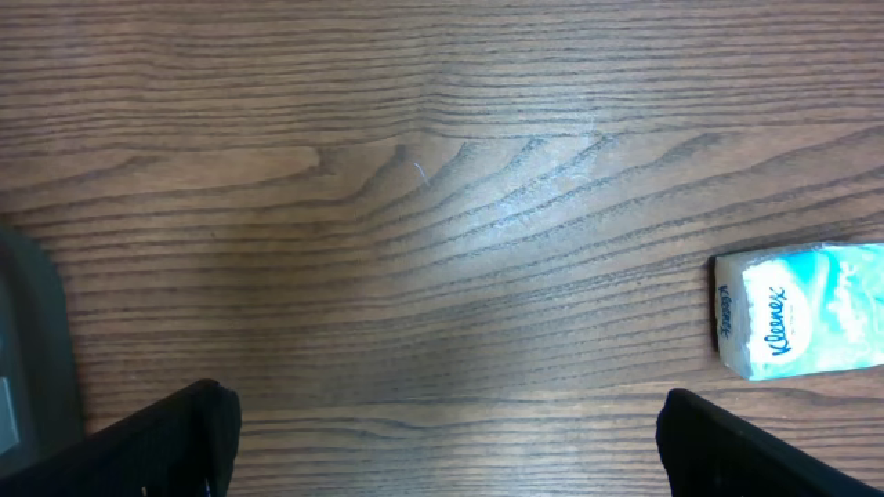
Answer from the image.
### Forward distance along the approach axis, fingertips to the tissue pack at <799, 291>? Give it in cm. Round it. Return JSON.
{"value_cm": 9}

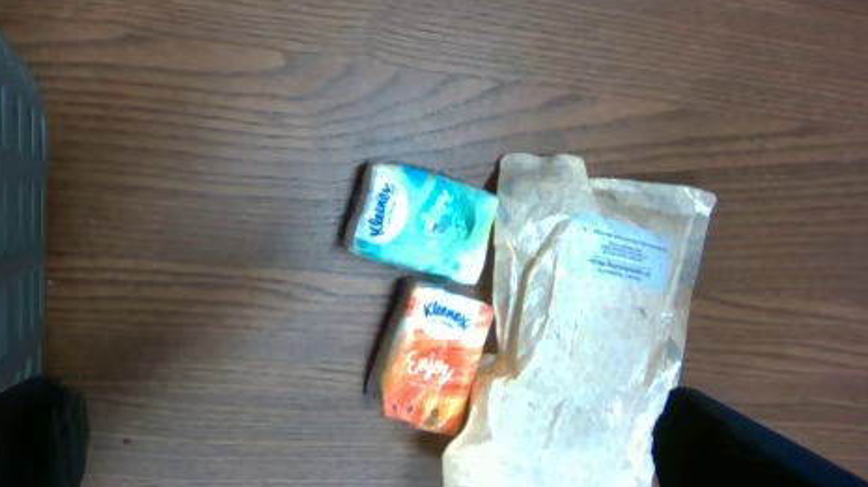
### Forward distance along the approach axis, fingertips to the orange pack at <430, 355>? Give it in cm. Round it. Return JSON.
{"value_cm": 19}

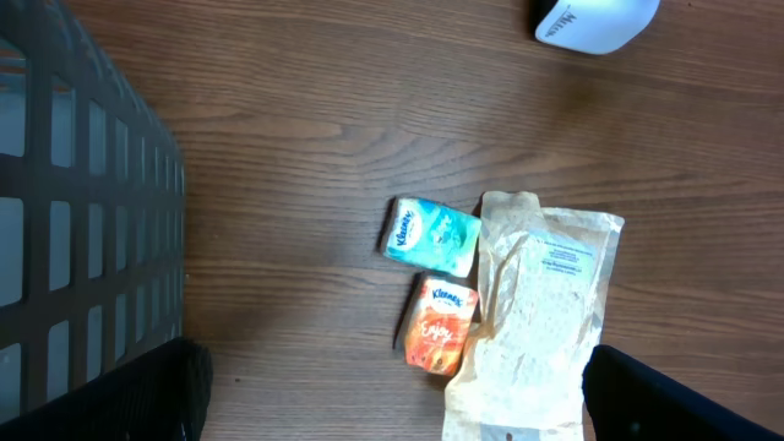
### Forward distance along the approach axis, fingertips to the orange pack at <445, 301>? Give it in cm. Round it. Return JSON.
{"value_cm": 20}

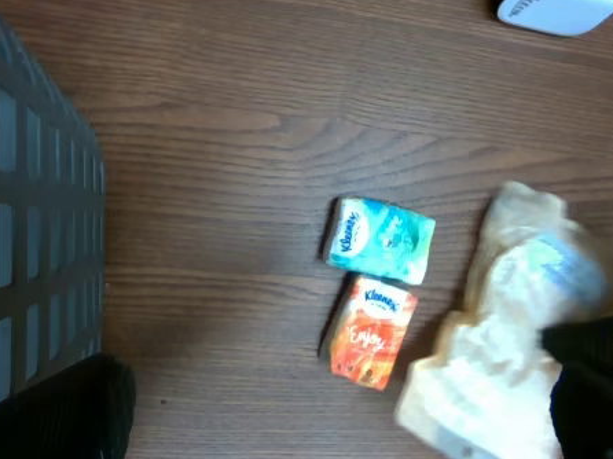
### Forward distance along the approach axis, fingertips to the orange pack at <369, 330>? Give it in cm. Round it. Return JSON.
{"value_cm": 19}

